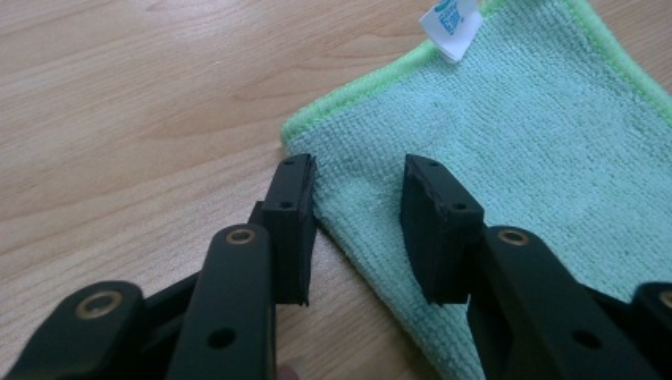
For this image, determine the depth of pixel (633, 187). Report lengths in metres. 0.117
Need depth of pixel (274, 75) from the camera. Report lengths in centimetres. 13.1
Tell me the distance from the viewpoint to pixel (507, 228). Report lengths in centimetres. 7.5
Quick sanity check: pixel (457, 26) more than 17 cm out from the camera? No.
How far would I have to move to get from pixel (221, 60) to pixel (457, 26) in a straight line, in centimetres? 9.0
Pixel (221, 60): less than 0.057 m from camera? No.
